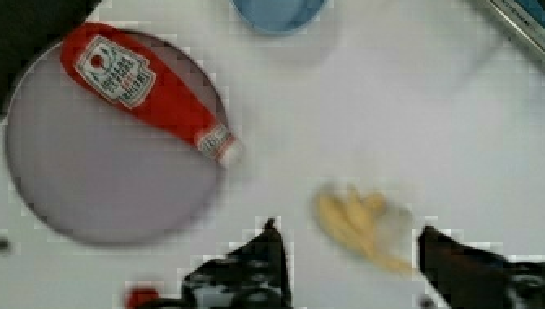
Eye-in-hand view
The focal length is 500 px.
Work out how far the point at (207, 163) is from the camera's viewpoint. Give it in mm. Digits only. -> 569
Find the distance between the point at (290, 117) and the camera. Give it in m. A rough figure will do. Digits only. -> 0.58
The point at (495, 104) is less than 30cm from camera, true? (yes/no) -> No.
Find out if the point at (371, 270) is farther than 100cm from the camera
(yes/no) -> No.
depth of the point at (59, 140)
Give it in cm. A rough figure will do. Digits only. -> 56
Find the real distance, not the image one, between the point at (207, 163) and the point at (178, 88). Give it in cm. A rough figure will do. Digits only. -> 9
